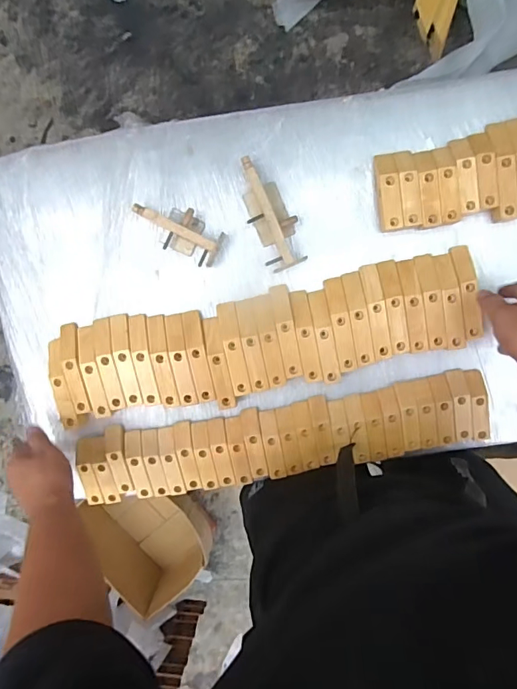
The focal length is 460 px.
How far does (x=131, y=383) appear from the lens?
2.103 ft

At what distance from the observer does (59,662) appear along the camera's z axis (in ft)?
1.083

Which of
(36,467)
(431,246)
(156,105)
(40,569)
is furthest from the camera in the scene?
(156,105)

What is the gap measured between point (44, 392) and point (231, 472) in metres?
0.309

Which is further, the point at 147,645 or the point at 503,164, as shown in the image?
the point at 147,645

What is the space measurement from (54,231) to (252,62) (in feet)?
2.997

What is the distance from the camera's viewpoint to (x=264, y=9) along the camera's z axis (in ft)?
4.183

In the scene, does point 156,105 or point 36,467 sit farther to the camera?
point 156,105

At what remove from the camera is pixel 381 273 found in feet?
2.059

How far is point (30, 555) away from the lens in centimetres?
48.2

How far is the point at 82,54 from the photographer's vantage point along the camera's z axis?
4.284 feet

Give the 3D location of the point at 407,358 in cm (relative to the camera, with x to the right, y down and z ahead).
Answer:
(21.3, 2.0, 64.4)

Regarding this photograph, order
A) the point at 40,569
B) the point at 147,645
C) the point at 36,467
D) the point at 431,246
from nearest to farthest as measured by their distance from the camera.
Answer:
1. the point at 40,569
2. the point at 36,467
3. the point at 431,246
4. the point at 147,645

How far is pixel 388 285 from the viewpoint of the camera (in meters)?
0.621

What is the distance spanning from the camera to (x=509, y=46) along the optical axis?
1231 millimetres

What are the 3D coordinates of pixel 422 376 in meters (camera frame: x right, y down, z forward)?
(0.238, 0.047, 0.650)

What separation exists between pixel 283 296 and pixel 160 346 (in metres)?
0.183

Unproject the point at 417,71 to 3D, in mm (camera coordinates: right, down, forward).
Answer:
(429, -731, 1255)

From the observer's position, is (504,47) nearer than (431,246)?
No

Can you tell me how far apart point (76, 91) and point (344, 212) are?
105.6 cm

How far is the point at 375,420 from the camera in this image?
0.644 metres

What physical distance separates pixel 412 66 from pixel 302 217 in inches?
36.79

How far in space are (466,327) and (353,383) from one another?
0.173m
